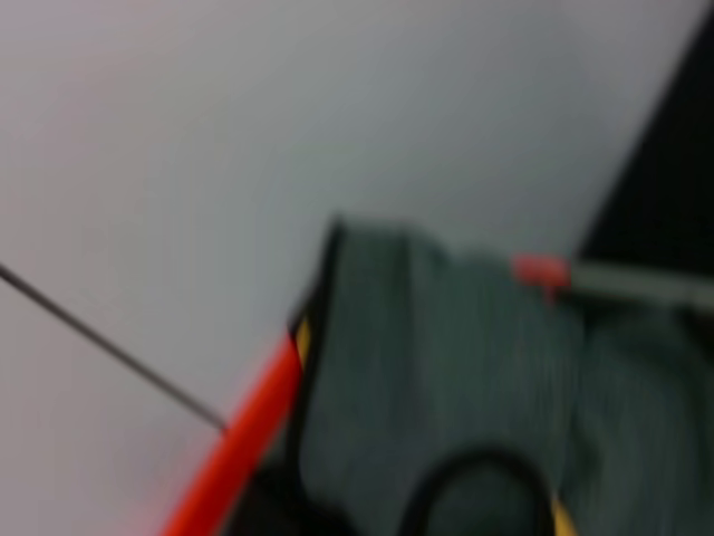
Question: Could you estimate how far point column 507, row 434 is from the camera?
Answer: From the viewpoint of this photo, point column 507, row 434 is 268mm away.

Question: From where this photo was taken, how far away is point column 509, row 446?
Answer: Along the camera's viewing axis, point column 509, row 446 is 267mm out.

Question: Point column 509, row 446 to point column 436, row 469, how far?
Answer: Measured point to point, point column 509, row 446 and point column 436, row 469 are 31mm apart.

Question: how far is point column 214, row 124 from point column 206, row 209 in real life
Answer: Measured in 3D, the distance from point column 206, row 209 to point column 214, row 124 is 40mm.

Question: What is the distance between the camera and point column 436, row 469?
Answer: The depth of point column 436, row 469 is 275mm.

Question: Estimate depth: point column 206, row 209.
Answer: From the viewpoint of this photo, point column 206, row 209 is 324mm away.

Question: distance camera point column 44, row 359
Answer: Measured from the camera, point column 44, row 359 is 281mm away.

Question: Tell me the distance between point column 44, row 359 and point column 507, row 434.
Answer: Point column 44, row 359 and point column 507, row 434 are 189mm apart.

